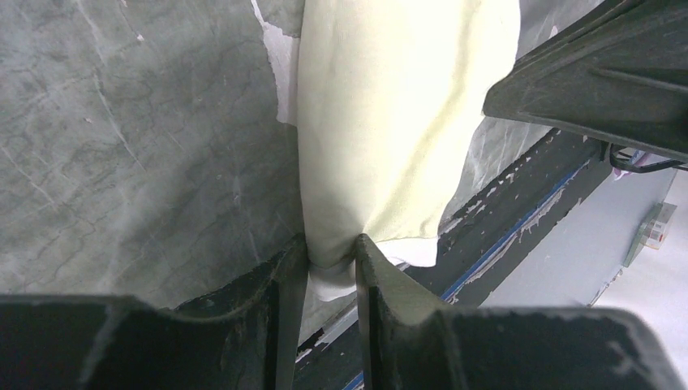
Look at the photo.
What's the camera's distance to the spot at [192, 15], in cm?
From the viewpoint of this photo, the spot at [192, 15] is 9.5 cm away.
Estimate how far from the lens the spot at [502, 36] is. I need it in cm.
From the viewpoint of this photo, the spot at [502, 36] is 13.1 cm away.
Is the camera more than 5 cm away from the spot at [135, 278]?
Yes
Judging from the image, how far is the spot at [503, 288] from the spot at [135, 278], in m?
Taking depth into account, the spot at [503, 288] and the spot at [135, 278] are 0.301 m apart.
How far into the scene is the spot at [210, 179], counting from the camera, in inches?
Along the camera's viewing axis, the spot at [210, 179] is 4.6 in out.
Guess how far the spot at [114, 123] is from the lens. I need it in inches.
Measured from the camera, the spot at [114, 123] is 3.7 in away.
